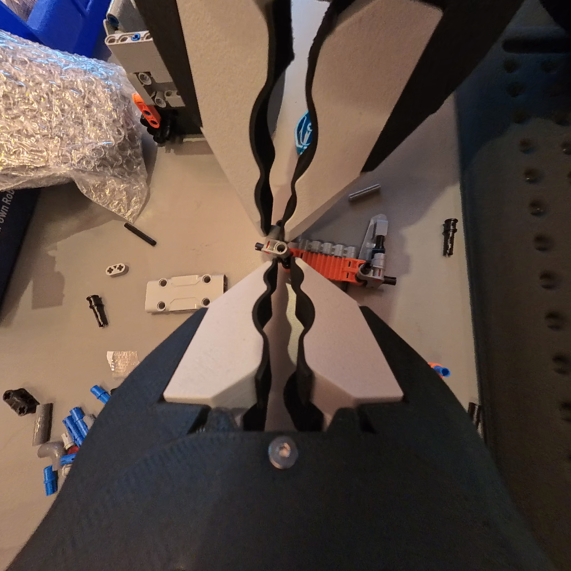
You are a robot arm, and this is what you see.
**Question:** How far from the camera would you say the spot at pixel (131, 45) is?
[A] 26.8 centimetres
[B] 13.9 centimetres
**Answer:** B

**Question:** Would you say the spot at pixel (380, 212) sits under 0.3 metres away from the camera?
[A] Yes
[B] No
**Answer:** A

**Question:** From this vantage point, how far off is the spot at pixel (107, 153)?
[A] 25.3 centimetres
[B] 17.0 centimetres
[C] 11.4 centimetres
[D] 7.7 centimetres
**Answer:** B

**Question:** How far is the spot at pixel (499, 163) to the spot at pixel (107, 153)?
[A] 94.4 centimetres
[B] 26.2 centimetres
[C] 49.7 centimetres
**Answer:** B

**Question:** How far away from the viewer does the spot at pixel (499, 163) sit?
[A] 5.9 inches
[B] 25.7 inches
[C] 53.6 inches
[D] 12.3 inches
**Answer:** A

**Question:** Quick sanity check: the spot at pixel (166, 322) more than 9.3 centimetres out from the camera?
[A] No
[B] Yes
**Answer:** B

